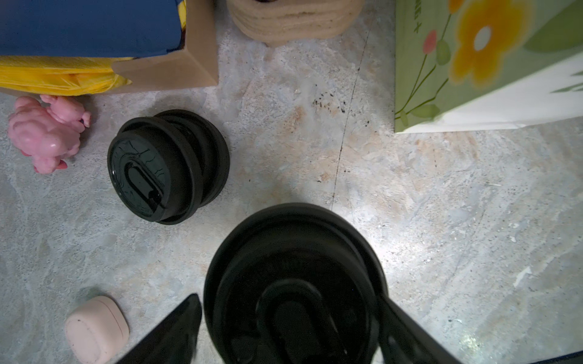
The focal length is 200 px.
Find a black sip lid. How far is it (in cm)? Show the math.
Location: (168, 163)
Opposite edges: (118, 194), (218, 131)
Span in the image = √((218 - 118)² + (194 - 131)²) = 118 px
Real span ≈ 10.0 cm
Depth = focal length × real span / span in the image = 200 × 10.0 / 118 = 16.9 cm
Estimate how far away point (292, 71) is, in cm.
19.7
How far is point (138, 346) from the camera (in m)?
0.06
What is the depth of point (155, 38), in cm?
15.1
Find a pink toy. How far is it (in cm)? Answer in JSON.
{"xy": [49, 135], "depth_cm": 17.5}
